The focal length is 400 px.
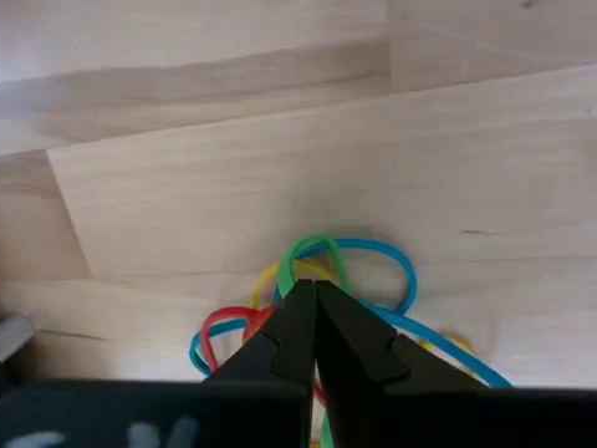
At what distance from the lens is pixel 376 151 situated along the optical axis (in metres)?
0.108

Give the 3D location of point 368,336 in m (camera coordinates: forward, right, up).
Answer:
(0.073, 0.012, -0.020)

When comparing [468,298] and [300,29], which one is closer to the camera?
[300,29]

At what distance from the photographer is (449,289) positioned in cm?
12.0

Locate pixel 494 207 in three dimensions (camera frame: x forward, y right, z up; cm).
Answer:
(10.9, 5.1, 0.4)

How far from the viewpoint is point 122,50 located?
0.106 metres

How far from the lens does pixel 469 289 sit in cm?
11.9

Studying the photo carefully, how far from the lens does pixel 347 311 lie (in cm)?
8.5

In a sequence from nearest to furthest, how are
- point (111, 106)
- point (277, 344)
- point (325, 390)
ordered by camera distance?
point (277, 344)
point (325, 390)
point (111, 106)

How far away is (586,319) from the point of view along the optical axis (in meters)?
0.118

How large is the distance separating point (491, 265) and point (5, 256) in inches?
6.50

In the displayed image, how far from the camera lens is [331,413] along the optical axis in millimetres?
85

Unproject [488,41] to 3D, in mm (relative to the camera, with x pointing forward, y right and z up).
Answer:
(95, 43, 41)

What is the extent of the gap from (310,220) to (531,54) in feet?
0.215

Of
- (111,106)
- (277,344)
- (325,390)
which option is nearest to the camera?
(277,344)

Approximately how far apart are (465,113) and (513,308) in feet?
0.190

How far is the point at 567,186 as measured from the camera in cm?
10.5

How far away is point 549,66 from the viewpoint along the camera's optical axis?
0.095 m

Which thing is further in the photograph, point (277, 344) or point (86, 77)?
point (86, 77)

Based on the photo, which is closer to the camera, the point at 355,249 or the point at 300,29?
the point at 300,29

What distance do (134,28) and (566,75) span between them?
0.105 m

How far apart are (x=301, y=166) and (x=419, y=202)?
3.3cm

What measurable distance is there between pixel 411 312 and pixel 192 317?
0.073m
